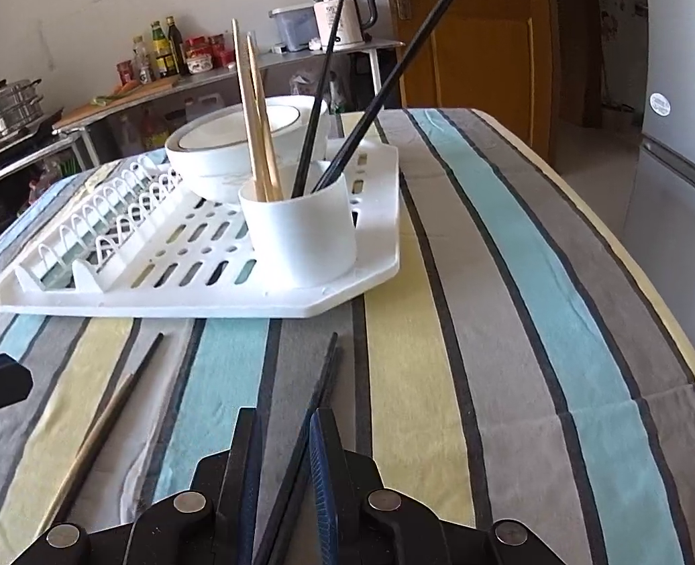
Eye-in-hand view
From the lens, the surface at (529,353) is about 0.22 m away.
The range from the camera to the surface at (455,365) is 0.22 m.
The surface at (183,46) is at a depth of 1.37 m.
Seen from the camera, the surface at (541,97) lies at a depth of 1.61 m.
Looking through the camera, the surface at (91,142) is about 1.14 m away.
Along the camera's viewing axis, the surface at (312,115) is 0.27 m out.
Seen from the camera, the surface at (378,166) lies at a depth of 0.40 m.
